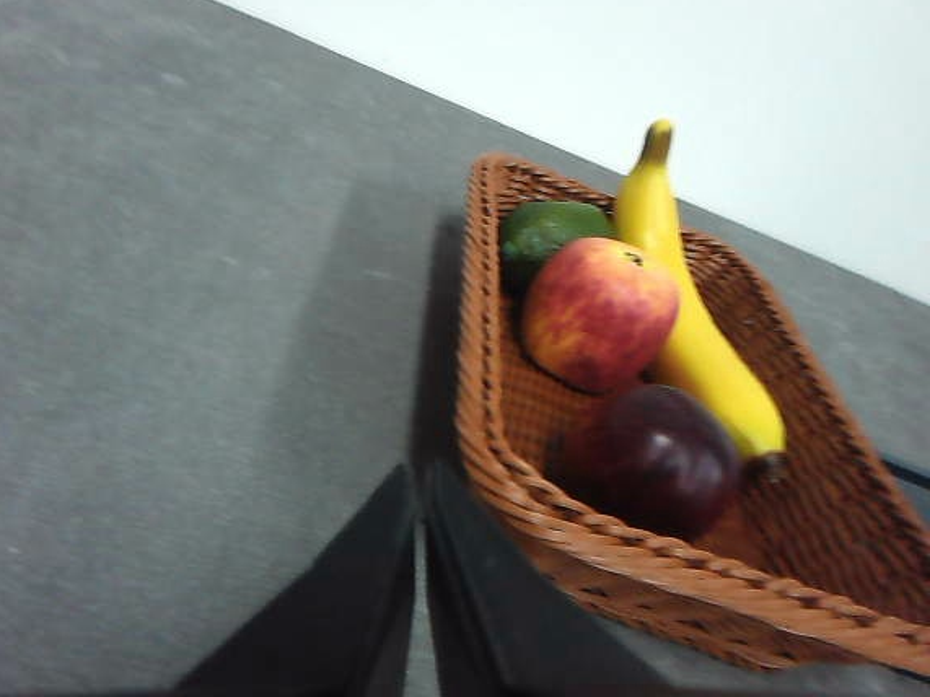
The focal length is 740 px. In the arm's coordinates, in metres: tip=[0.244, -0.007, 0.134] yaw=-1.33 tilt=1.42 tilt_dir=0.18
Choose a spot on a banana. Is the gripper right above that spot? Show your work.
Banana: pixel (696, 362)
Spot straight below the gripper: below the picture
Gap right in the picture ≈ 0.167 m
Gap up in the picture ≈ 0.210 m
Picture right, in the arm's axes = (cos(yaw), sin(yaw)) = (cos(-1.33), sin(-1.33)) = (0.238, -0.971)
Picture up, in the arm's axes = (-sin(yaw), cos(yaw)) = (0.971, 0.238)
Move = gap right × picture right + gap up × picture up = 0.167 × (0.238, -0.971) + 0.210 × (0.971, 0.238) = (0.244, -0.112) m
Goal = tip + move = (0.244, -0.007) + (0.244, -0.112) = (0.488, -0.119) m
Distance to move = √(0.244² + (-0.112)²) = 0.268 m
Lined up (within 0.02 m)? 0.268 ≥ 0.02, so no
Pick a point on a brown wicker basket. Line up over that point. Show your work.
Brown wicker basket: pixel (823, 600)
Spot straight below the gripper: below the picture
Gap right in the picture ≈ 0.151 m
Gap up in the picture ≈ 0.060 m
Picture right, in the arm's axes = (cos(yaw), sin(yaw)) = (cos(-1.33), sin(-1.33)) = (0.238, -0.971)
Picture up, in the arm's axes = (-sin(yaw), cos(yaw)) = (0.971, 0.238)
Move = gap right × picture right + gap up × picture up = 0.151 × (0.238, -0.971) + 0.060 × (0.971, 0.238) = (0.094, -0.132) m
Goal = tip + move = (0.244, -0.007) + (0.094, -0.132) = (0.338, -0.139) m
Distance to move = √(0.094² + (-0.132)²) = 0.162 m
Lined up before the move (within 0.02 m)? 0.162 ≥ 0.02, so no
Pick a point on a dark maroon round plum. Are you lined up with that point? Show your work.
Dark maroon round plum: pixel (657, 464)
Spot straight below the gripper: below the picture
Gap right in the picture ≈ 0.107 m
Gap up in the picture ≈ 0.103 m
Picture right, in the arm's axes = (cos(yaw), sin(yaw)) = (cos(-1.33), sin(-1.33)) = (0.238, -0.971)
Picture up, in the arm's axes = (-sin(yaw), cos(yaw)) = (0.971, 0.238)
Move = gap right × picture right + gap up × picture up = 0.107 × (0.238, -0.971) + 0.103 × (0.971, 0.238) = (0.125, -0.079) m
Goal = tip + move = (0.244, -0.007) + (0.125, -0.079) = (0.369, -0.086) m
Distance to move = √(0.125² + (-0.079)²) = 0.148 m
Lined up (within 0.02 m)? 0.148 ≥ 0.02, so no
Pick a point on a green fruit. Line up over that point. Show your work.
Green fruit: pixel (541, 225)
Spot straight below the gripper: below the picture
Gap right in the picture ≈ 0.085 m
Gap up in the picture ≈ 0.274 m
Picture right, in the arm's axes = (cos(yaw), sin(yaw)) = (cos(-1.33), sin(-1.33)) = (0.238, -0.971)
Picture up, in the arm's axes = (-sin(yaw), cos(yaw)) = (0.971, 0.238)
Move = gap right × picture right + gap up × picture up = 0.085 × (0.238, -0.971) + 0.274 × (0.971, 0.238) = (0.286, -0.017) m
Goal = tip + move = (0.244, -0.007) + (0.286, -0.017) = (0.530, -0.024) m
Distance to move = √(0.286² + (-0.017)²) = 0.287 m
Lined up before the move (within 0.02 m)? 0.287 ≥ 0.02, so no
